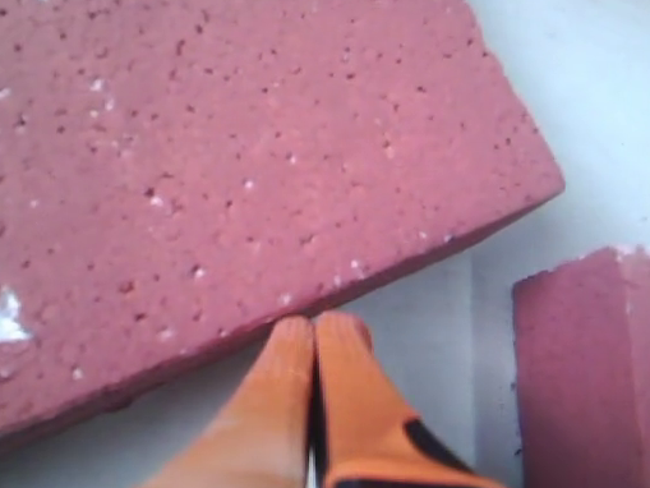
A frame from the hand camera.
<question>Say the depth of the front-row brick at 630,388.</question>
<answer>13.2 centimetres</answer>
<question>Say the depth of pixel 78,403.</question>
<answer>10.9 centimetres</answer>
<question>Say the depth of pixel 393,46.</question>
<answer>14.3 centimetres</answer>
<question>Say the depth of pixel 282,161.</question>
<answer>12.9 centimetres</answer>
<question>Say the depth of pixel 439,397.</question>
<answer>17.3 centimetres</answer>
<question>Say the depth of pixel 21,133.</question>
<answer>11.8 centimetres</answer>
